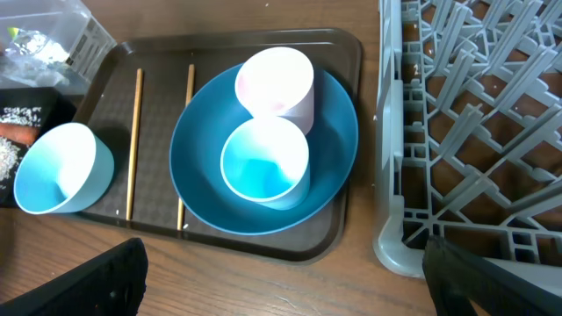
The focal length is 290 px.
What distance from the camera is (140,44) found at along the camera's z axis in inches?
18.29

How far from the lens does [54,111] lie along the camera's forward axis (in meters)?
0.419

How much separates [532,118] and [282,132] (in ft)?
0.761

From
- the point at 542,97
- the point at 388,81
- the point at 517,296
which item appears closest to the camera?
the point at 517,296

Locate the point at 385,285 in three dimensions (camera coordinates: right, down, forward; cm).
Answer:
(9.7, 11.6, 25.4)

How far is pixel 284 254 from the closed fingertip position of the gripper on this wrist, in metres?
0.202

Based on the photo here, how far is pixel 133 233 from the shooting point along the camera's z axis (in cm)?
33.6

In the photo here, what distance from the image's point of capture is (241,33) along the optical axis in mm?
416

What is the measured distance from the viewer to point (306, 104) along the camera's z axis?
0.870 ft

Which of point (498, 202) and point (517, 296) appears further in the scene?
point (498, 202)

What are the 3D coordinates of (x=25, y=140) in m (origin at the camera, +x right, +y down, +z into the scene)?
(-0.369, -0.024, 0.413)

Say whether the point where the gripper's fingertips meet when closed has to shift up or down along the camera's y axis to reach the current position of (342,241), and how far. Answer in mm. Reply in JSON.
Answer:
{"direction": "down", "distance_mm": 49}

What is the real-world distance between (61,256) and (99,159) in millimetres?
132

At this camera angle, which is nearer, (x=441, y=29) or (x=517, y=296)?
(x=517, y=296)

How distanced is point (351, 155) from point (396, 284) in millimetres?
122

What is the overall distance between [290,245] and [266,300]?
56 mm

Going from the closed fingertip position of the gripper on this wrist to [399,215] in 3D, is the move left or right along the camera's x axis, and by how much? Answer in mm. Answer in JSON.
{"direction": "right", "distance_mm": 83}

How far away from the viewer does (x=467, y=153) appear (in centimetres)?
27.7

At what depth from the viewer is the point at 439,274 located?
8.7 cm

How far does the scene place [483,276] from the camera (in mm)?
69

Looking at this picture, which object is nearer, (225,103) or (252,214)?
(252,214)

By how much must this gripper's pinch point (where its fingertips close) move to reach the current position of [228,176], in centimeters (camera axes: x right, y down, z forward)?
(-4.1, -1.8, 14.4)

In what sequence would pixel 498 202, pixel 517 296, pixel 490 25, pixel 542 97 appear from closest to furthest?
1. pixel 517 296
2. pixel 498 202
3. pixel 542 97
4. pixel 490 25

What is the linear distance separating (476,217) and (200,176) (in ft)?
0.914

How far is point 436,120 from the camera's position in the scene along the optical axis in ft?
0.971

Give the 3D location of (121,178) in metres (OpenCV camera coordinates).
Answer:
(-0.205, 0.029, 0.372)

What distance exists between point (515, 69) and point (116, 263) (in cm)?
38.3
